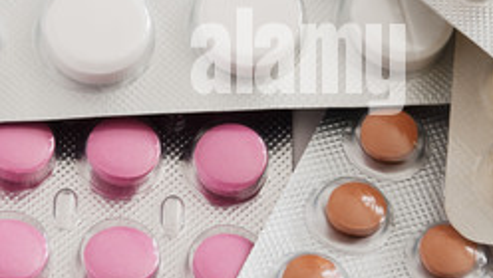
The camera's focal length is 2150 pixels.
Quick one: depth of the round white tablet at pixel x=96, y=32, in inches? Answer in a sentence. Measured from the camera, the round white tablet at pixel x=96, y=32 is 10.7 inches away.
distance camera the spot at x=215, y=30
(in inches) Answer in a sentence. Looking through the camera, the spot at x=215, y=30 is about 10.7 inches away.
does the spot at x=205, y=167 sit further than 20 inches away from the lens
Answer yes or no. No.
